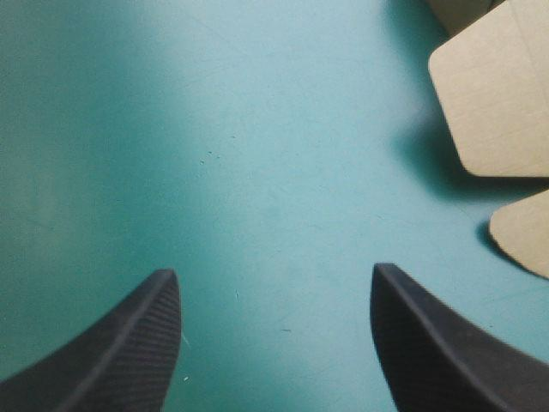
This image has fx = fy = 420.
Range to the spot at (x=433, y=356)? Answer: ~7.9 centimeters
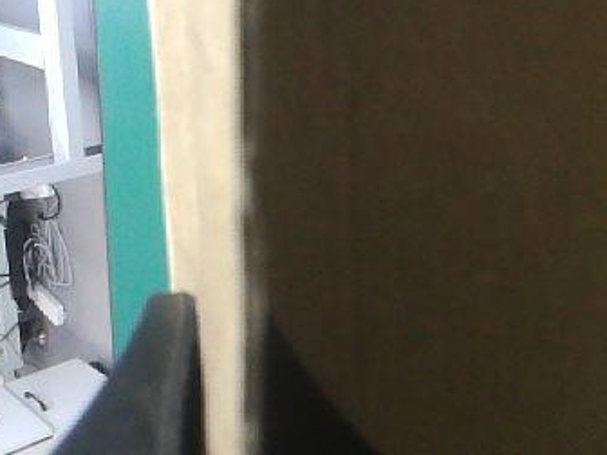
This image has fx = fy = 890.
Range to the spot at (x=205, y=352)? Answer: ~10.8 centimeters
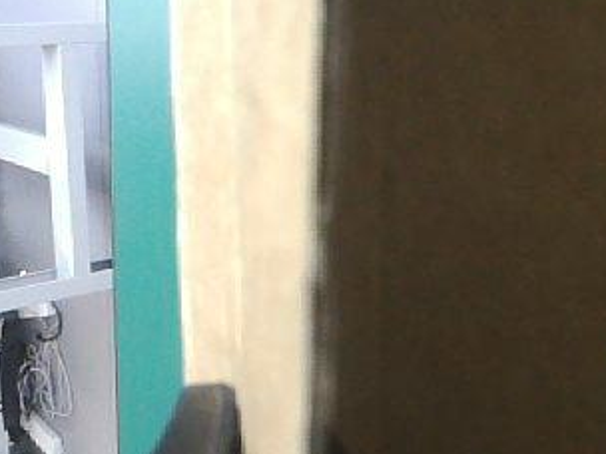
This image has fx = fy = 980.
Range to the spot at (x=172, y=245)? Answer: ~47.5 centimeters
